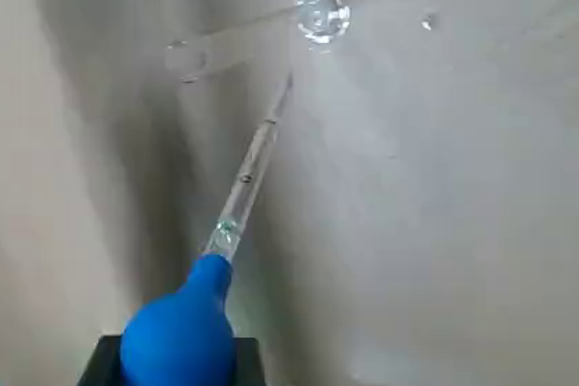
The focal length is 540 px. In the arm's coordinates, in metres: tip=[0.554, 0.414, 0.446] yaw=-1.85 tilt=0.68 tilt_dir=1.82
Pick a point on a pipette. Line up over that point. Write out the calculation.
Pipette: pixel (240, 195)
Where the gripper would land: (479, 62)
Error right in the picture ≈ -0.037 m
Error up in the picture ≈ 0.005 m (measured in the arm's xy plane; from this camera angle, the point appears below the landing spot)
Picture right, in the arm's axes = (cos(yaw), sin(yaw)) = (cos(-1.85), sin(-1.85)) = (-0.276, -0.961)
Picture up, in the arm's axes = (-sin(yaw), cos(yaw)) = (0.961, -0.276)
Move = error right × picture right + error up × picture up = -0.037 × (-0.276, -0.961) + 0.005 × (0.961, -0.276) = (0.015, 0.034) m
Goal = tip + move = (0.554, 0.414) + (0.015, 0.034) = (0.569, 0.448) m
Distance to move = √(0.015² + 0.034²) = 0.037 m
Lined up before the move (within 0.02 m)? 0.037 ≥ 0.02, so no
